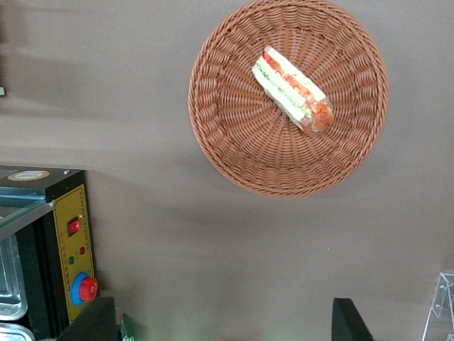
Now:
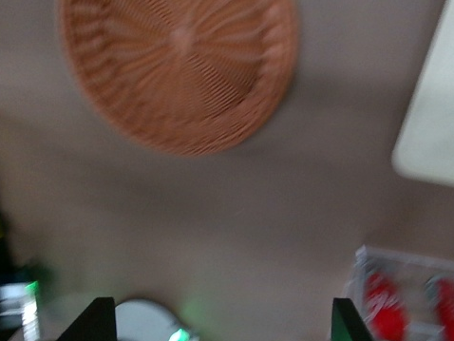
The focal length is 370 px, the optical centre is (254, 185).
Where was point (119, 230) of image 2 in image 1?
[212, 278]
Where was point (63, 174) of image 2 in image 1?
[163, 228]
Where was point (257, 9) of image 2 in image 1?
[349, 74]
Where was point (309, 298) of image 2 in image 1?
[394, 328]
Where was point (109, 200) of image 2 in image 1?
[206, 249]
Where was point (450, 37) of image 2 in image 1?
out of view
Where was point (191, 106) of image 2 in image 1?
[291, 156]
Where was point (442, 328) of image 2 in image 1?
out of view
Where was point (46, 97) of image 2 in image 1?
[156, 159]
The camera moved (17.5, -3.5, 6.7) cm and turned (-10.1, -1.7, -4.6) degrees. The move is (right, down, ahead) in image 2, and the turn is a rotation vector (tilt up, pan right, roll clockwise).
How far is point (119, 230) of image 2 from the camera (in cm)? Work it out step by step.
In image 1: (212, 278)
Lens distortion: small
With the camera's turn undone = (212, 278) rotated by (10.1, 1.7, 4.6) degrees = (220, 208)
Disparity in x = 220 - 119 = 101 px
Pixels from centre = 220 - 254 = -34 px
Depth = (focal length * move right - pixels from centre * move ahead) / disparity = (370 * 17.5 - (-34) * 6.7) / 101 = (6475 - (-227.8)) / 101 = 6702.8 / 101 = 66.4 cm
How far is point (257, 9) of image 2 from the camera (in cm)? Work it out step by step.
In image 1: (349, 74)
Lens distortion: small
With the camera's turn undone = (349, 74) rotated by (10.1, 1.7, 4.6) degrees = (380, 6)
Disparity in x = 380 - 257 = 123 px
Pixels from centre = 380 - 254 = 126 px
Depth = (focal length * move right - pixels from centre * move ahead) / disparity = (370 * 17.5 - 126 * 6.7) / 123 = (6475 - 844.2) / 123 = 5630.8 / 123 = 45.8 cm
